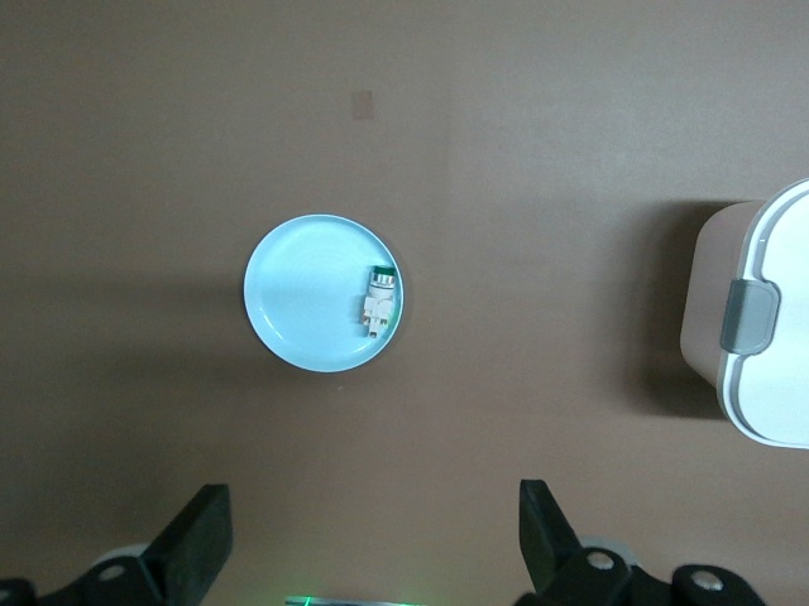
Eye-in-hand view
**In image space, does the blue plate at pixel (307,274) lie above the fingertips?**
Yes.

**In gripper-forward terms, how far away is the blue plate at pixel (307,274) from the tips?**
0.419 m from the fingertips.

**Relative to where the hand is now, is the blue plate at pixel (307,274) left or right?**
For the blue plate at pixel (307,274), it's left.

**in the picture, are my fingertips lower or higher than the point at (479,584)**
The fingertips are higher in the picture.

